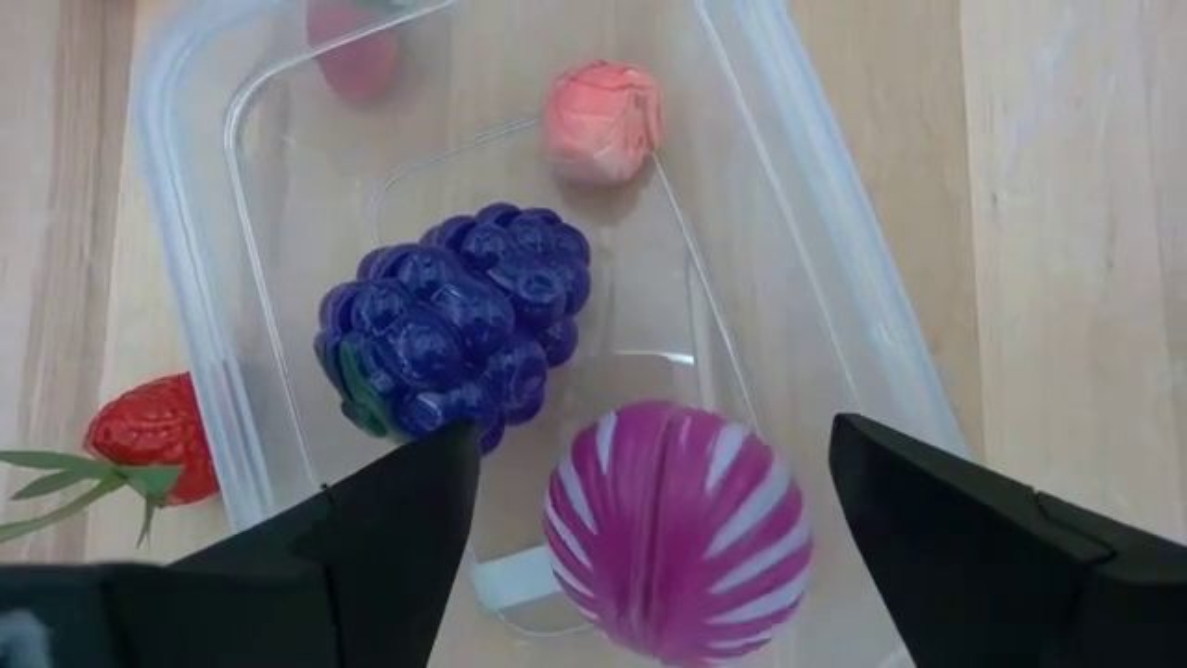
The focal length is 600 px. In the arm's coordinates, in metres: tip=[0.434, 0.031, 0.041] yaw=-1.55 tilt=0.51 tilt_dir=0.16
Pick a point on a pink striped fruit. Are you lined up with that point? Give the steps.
Pink striped fruit: at (677, 539)
Where the gripper would land: (654, 438)
Offset right in the picture ≈ 0.004 m
Offset up in the picture ≈ -0.018 m
Picture right, in the arm's axes = (cos(yaw), sin(yaw)) = (cos(-1.55), sin(-1.55)) = (0.021, -1.000)
Picture up, in the arm's axes = (-sin(yaw), cos(yaw)) = (1.000, 0.021)
Move = offset right · picture right + offset up · picture up = 0.004 · (0.021, -1.000) + (-0.018) · (1.000, 0.021) = (-0.018, -0.004) m
New position = tip + move = (0.434, 0.031) + (-0.018, -0.004) = (0.416, 0.027) m
Length of the move = √((-0.018)² + (-0.004)²) = 0.018 m
Lined up (within 0.02 m)? 0.018 < 0.02, so yes
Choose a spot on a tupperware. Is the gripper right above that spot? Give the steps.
Tupperware: at (748, 321)
Where the gripper would land: (654, 438)
Offset right in the picture ≈ 0.026 m
Offset up in the picture ≈ 0.028 m
Picture right, in the arm's axes = (cos(yaw), sin(yaw)) = (cos(-1.55), sin(-1.55)) = (0.021, -1.000)
Picture up, in the arm's axes = (-sin(yaw), cos(yaw)) = (1.000, 0.021)
Move = offset right · picture right + offset up · picture up = 0.026 · (0.021, -1.000) + 0.028 · (1.000, 0.021) = (0.029, -0.025) m
New position = tip + move = (0.434, 0.031) + (0.029, -0.025) = (0.463, 0.006) m
Length of the move = √(0.029² + (-0.025)²) = 0.038 m
Lined up (within 0.02 m)? 0.038 ≥ 0.02, so no
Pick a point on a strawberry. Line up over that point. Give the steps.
Strawberry: at (145, 446)
Where the gripper would land: (654, 438)
Offset right in the picture ≈ -0.110 m
Offset up in the picture ≈ -0.003 m
Picture right, in the arm's axes = (cos(yaw), sin(yaw)) = (cos(-1.55), sin(-1.55)) = (0.021, -1.000)
Picture up, in the arm's axes = (-sin(yaw), cos(yaw)) = (1.000, 0.021)
Move = offset right · picture right + offset up · picture up = -0.110 · (0.021, -1.000) + (-0.003) · (1.000, 0.021) = (-0.005, 0.110) m
New position = tip + move = (0.434, 0.031) + (-0.005, 0.110) = (0.429, 0.141) m
Length of the move = √((-0.005)² + 0.110²) = 0.110 m
Lined up already (within 0.02 m)? 0.110 ≥ 0.02, so no
